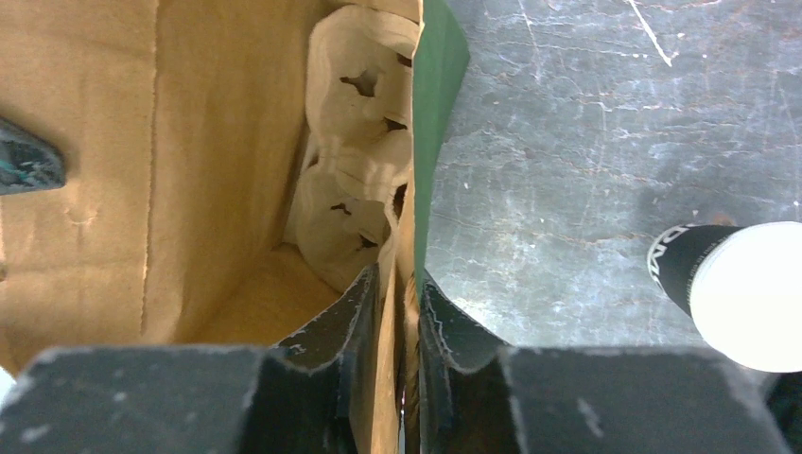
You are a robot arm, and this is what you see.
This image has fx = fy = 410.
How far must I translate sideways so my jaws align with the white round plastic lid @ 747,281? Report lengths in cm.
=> right: 20.6 centimeters
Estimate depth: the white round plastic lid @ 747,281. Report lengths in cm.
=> 23.8 centimeters
